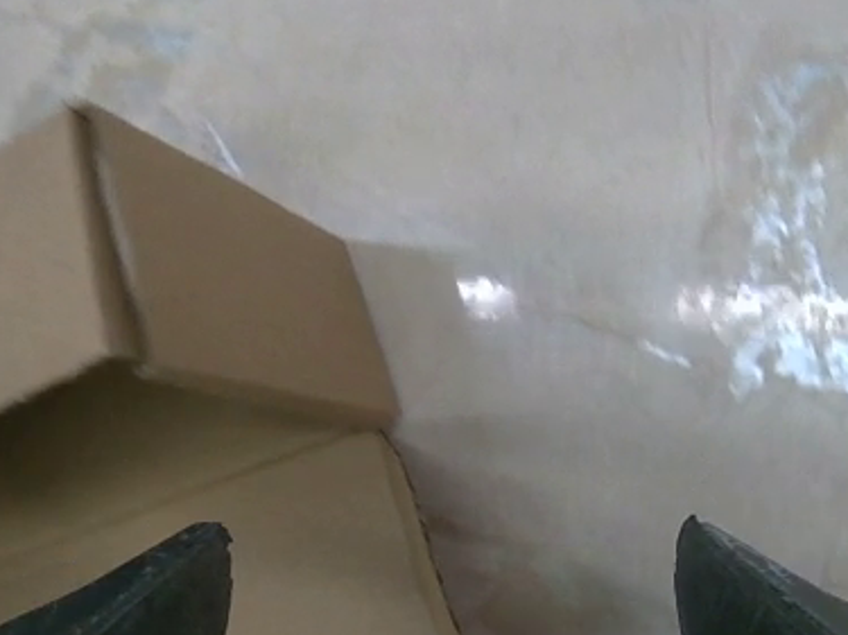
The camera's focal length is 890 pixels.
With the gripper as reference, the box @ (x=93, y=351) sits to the left.
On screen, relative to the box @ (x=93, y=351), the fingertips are lower.
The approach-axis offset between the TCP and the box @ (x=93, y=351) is 19 millimetres.
